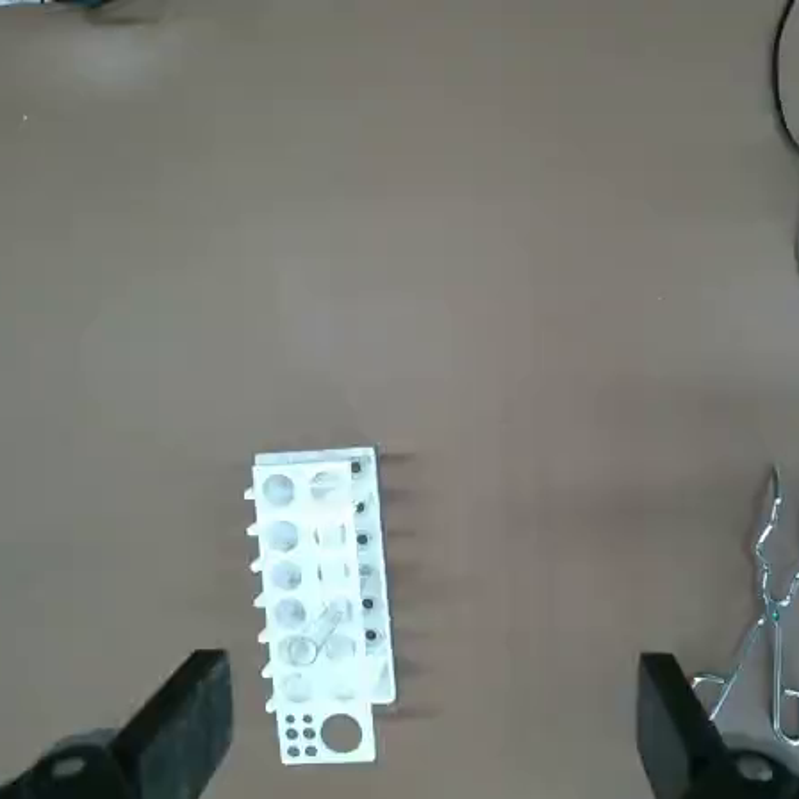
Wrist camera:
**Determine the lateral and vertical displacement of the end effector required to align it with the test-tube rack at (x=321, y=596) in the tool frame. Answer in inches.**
left: 4.2in; down: 4.1in

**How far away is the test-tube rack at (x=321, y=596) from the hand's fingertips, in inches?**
~14.1in

